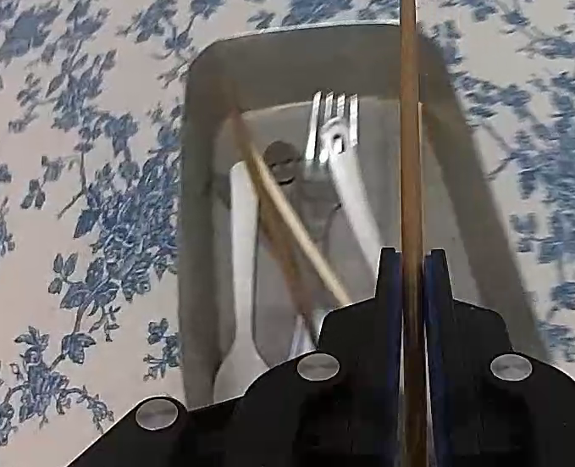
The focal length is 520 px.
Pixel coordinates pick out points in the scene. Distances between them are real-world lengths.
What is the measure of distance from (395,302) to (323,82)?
0.623ft

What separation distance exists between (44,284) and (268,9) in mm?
226

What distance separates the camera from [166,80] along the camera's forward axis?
30.7 centimetres

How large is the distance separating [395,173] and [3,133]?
0.247m

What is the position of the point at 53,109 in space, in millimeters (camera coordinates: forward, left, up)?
(306, 154, 70)

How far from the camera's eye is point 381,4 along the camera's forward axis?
325 millimetres

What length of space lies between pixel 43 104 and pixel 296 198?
186mm

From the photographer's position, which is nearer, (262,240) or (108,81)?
(262,240)

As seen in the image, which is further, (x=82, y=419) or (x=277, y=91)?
(x=277, y=91)

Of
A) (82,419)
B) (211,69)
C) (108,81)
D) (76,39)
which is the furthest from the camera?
(76,39)

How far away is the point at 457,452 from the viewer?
0.232 ft

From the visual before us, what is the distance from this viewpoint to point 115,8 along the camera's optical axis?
34.9 centimetres

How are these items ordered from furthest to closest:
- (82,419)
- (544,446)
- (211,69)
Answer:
1. (211,69)
2. (82,419)
3. (544,446)

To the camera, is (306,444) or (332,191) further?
(332,191)

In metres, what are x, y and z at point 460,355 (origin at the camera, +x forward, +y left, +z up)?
(0.088, -0.030, -0.023)

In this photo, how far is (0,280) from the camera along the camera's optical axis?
252 mm

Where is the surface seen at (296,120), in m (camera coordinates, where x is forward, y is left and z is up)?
(0.278, -0.004, 0.061)

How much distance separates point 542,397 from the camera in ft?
0.236

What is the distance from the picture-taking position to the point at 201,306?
0.210m

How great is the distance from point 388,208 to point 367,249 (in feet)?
0.085

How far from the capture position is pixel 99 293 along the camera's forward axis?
0.806 feet

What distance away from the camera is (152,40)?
0.327 m

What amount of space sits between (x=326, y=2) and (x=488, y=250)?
21.2 centimetres
